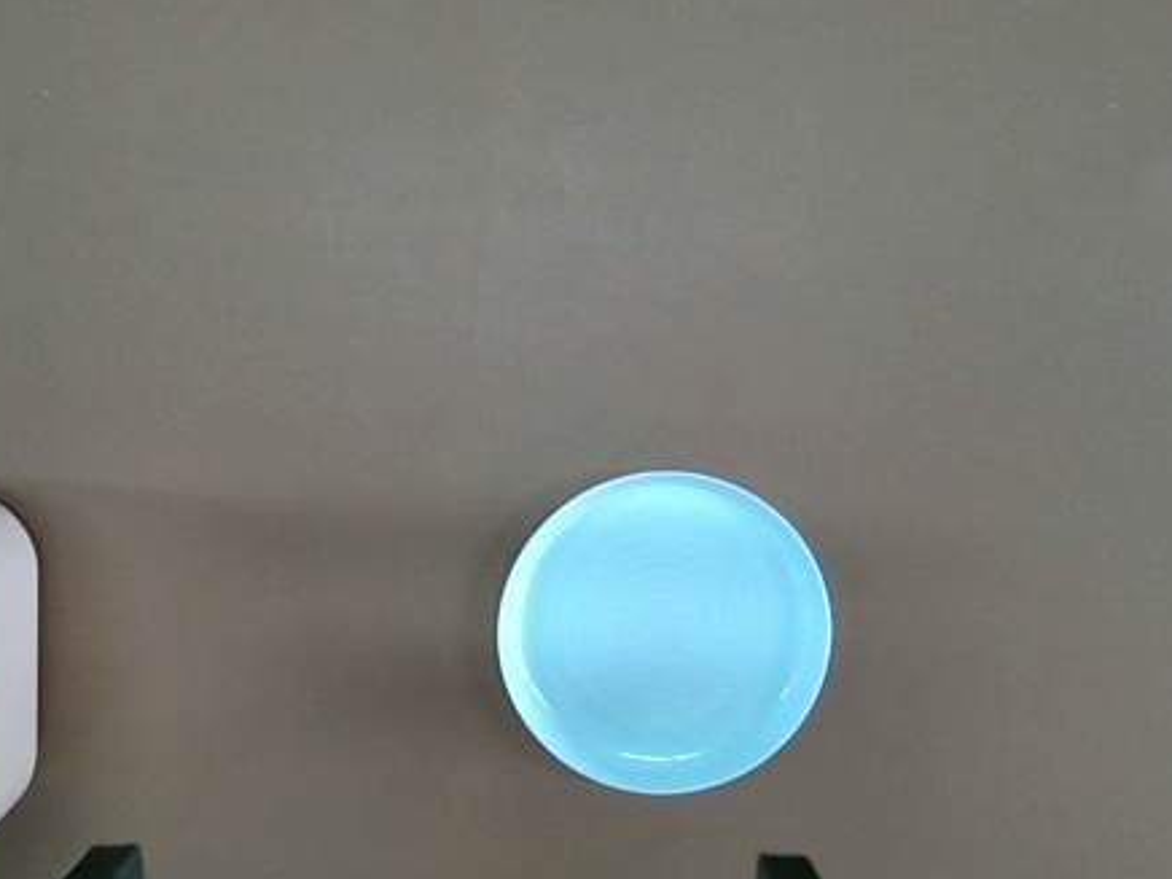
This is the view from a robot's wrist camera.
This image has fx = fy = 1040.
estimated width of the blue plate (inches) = 7.2
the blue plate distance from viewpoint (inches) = 23.1
